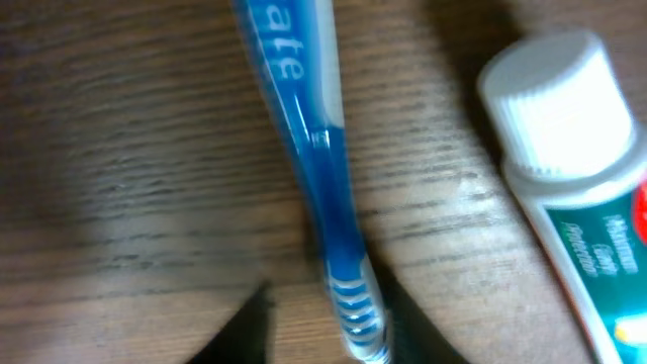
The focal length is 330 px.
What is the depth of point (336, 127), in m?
0.060
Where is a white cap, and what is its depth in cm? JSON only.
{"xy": [551, 96], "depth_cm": 4.8}
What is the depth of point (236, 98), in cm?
6.8
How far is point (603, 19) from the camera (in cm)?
6.2
